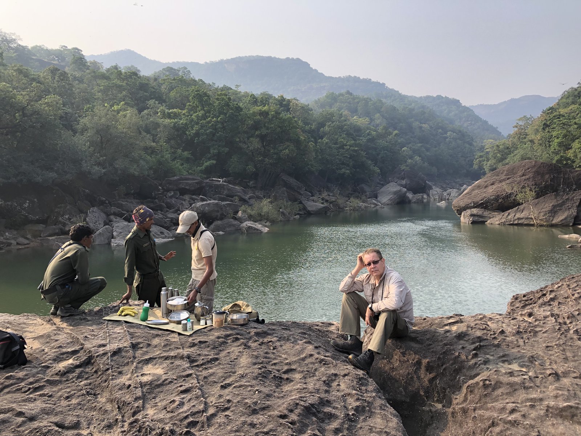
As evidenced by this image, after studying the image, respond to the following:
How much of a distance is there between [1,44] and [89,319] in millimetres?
76010

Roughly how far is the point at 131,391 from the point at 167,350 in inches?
29.8

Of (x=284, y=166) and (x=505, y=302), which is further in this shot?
(x=284, y=166)

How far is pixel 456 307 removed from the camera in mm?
10539

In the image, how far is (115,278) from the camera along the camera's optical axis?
1358 centimetres

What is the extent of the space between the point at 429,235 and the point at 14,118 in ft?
75.1

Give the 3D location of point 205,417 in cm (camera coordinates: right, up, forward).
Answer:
(-67, -158, 320)

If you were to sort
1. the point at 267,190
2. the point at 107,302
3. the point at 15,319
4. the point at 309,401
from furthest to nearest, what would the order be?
the point at 267,190, the point at 107,302, the point at 15,319, the point at 309,401

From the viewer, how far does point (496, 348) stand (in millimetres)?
4531

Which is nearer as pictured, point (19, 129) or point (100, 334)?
point (100, 334)

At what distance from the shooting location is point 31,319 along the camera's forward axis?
5285mm

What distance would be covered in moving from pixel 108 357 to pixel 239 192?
95.3ft

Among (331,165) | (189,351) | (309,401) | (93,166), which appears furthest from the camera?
(331,165)

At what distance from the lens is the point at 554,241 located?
20.0 meters

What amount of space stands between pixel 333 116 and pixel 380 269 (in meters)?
59.4

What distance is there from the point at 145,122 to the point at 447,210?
3061cm

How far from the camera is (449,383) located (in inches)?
171

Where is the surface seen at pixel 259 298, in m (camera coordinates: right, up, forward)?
(-0.88, -2.24, 11.23)

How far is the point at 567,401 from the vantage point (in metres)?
3.54

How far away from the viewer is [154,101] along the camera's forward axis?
39844mm

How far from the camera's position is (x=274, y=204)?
33.2 meters

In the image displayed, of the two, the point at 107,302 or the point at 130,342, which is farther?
the point at 107,302

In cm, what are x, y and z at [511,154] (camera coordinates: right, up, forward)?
(2684, 775, 4903)
